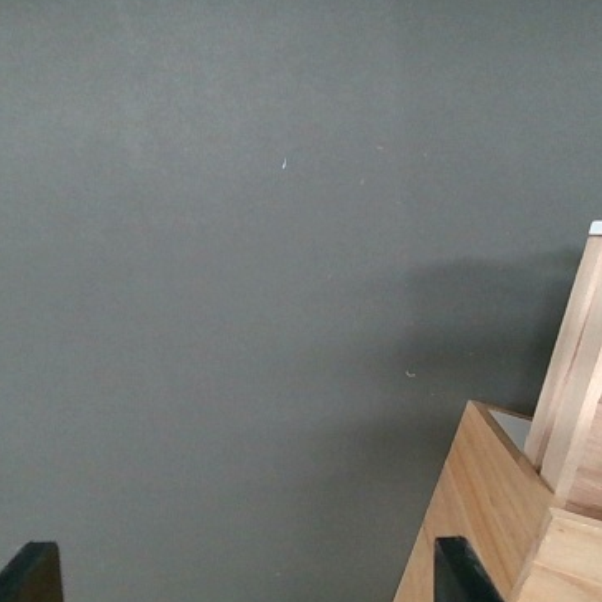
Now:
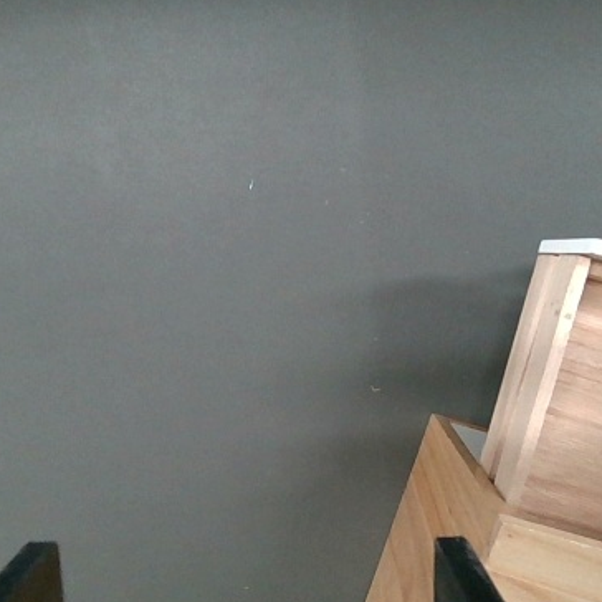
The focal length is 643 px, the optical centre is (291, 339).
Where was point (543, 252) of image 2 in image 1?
[594, 233]
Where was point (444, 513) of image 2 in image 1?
[484, 503]
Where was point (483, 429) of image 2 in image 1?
[527, 417]
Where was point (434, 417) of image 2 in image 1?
[471, 404]
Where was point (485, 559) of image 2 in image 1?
[534, 554]
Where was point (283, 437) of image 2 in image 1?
[316, 423]
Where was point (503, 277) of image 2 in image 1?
[547, 259]
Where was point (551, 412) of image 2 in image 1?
[601, 401]
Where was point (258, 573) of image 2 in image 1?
[289, 559]
